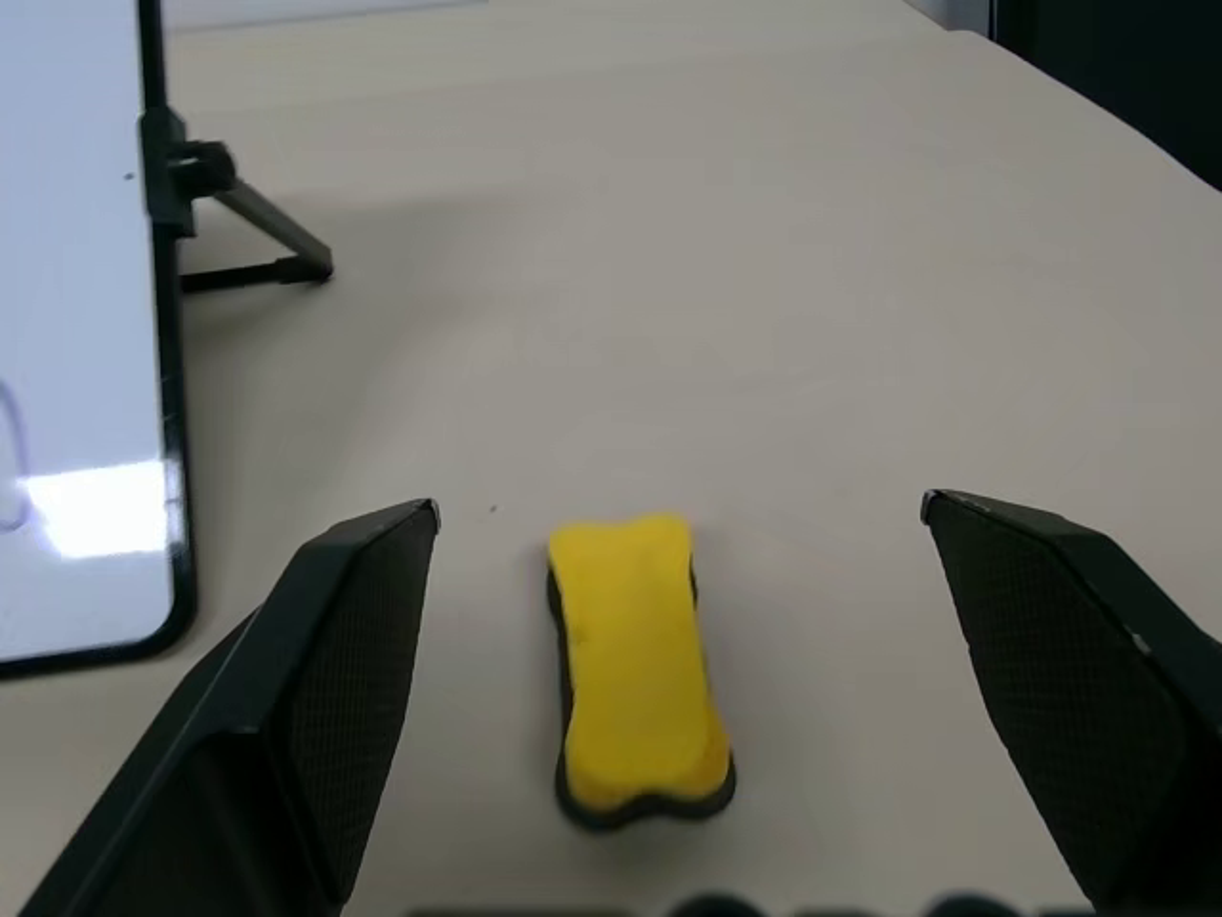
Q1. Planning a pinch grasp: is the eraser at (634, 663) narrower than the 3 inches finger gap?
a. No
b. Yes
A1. b

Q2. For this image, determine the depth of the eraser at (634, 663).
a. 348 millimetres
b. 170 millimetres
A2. b

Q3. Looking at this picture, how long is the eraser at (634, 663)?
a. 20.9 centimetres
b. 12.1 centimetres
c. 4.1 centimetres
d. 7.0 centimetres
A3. d

